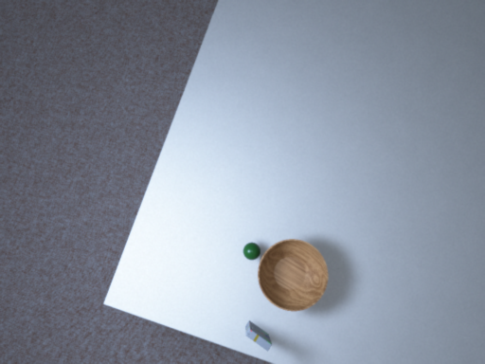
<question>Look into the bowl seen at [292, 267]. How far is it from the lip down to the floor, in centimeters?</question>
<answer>5.9cm</answer>
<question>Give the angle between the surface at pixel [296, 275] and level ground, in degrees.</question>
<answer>0 deg</answer>
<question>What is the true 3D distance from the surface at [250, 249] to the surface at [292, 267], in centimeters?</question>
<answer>11.8cm</answer>
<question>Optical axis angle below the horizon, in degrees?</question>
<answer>80 deg</answer>
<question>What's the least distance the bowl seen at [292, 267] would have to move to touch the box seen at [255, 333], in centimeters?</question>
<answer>6.7cm</answer>
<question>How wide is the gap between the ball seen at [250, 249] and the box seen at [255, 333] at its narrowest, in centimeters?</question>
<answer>14.2cm</answer>
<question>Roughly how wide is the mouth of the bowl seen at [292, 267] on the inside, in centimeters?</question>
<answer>15.5cm</answer>
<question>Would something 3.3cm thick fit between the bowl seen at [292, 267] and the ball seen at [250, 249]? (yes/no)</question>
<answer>no</answer>
